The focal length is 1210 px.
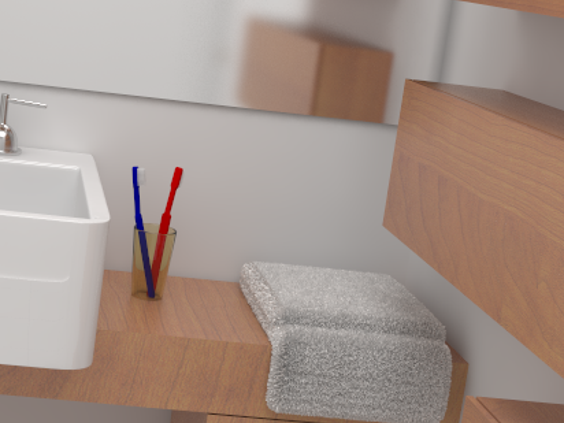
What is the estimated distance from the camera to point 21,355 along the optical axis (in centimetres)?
172

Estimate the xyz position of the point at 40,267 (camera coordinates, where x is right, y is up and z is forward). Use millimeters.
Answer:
(-339, -80, 1693)

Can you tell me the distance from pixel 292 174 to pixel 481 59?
416mm

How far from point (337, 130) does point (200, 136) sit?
259mm

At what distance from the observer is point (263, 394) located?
2007 mm

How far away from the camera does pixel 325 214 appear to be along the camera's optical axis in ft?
7.67

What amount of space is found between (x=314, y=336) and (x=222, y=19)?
609 mm

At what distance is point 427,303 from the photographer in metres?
2.27

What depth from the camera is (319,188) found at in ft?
7.62

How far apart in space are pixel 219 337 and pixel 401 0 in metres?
0.73

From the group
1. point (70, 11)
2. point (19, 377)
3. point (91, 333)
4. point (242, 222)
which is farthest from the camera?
point (242, 222)

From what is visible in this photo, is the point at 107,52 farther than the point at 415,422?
Yes

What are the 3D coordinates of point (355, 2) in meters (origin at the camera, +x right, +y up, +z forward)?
(0.13, 0.39, 2.25)

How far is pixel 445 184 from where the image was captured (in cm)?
177

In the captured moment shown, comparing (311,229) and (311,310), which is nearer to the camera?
(311,310)

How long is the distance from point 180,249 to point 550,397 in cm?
79

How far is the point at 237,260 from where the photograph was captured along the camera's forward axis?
2325 mm

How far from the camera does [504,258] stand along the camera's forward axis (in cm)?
156

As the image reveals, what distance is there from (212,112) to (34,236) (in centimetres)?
65

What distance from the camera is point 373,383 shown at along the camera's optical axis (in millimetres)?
1999

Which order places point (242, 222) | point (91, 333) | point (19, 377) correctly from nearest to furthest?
point (91, 333) → point (19, 377) → point (242, 222)

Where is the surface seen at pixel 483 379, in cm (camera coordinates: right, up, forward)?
(31, -26, 200)

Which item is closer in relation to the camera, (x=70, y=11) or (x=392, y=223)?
(x=392, y=223)
